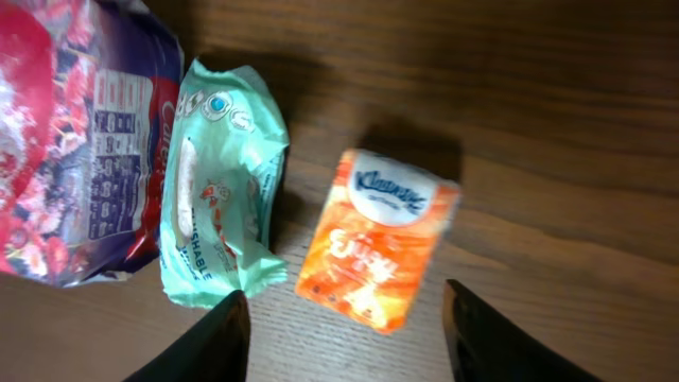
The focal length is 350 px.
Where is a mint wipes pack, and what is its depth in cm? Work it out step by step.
Position in the image: (221, 213)
Endpoints: (165, 183), (279, 185)
Span in pixels = sqrt((279 - 165)**2 + (185 - 183)**2) = 114 px
Real span ~ 5.0 cm
Depth = focal length * real span / span in pixels = 350 * 5.0 / 114 = 15.4 cm
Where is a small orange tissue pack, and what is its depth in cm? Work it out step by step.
Position in the image: (377, 243)
Endpoints: (345, 314), (406, 163)
Span in pixels = sqrt((406 - 345)**2 + (314 - 163)**2) = 163 px
Real span ~ 7.2 cm
Depth = focal length * real span / span in pixels = 350 * 7.2 / 163 = 15.5 cm
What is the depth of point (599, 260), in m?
0.160
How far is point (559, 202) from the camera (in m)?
0.160
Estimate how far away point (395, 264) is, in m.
0.146
